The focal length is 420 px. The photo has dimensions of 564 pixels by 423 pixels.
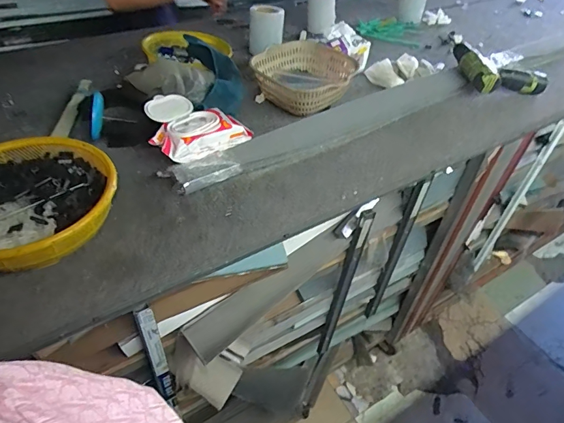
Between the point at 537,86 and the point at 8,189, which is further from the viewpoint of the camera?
the point at 537,86

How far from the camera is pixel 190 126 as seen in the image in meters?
0.713

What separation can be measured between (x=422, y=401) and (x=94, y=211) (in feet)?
4.665

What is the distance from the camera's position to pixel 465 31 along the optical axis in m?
1.301

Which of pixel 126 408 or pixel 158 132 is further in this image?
pixel 158 132

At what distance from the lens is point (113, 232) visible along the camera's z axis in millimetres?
592

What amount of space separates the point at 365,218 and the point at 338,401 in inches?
35.77

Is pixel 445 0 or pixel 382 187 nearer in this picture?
pixel 382 187

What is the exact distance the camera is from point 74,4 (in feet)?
4.420

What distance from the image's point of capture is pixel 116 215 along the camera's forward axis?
0.618 metres

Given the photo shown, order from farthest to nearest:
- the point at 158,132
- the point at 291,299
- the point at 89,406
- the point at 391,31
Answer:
the point at 391,31
the point at 291,299
the point at 158,132
the point at 89,406

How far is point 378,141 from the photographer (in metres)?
0.836

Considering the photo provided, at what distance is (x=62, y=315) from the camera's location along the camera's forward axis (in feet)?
1.697

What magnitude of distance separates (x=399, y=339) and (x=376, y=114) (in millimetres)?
972

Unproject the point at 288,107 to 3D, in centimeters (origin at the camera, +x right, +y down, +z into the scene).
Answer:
(1.2, -20.9, 83.9)

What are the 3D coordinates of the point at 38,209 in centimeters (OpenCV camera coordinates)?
(-30.9, -0.3, 53.1)

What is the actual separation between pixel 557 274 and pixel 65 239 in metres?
2.185

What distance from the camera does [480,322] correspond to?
5.931 ft

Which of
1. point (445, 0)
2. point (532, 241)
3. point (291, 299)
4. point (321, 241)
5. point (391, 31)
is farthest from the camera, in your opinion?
point (532, 241)

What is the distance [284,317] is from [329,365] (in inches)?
19.60

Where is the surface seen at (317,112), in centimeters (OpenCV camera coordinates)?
(7.4, -20.5, 86.6)

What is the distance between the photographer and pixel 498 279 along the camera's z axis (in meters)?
1.921

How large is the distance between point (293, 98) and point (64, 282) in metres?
0.519
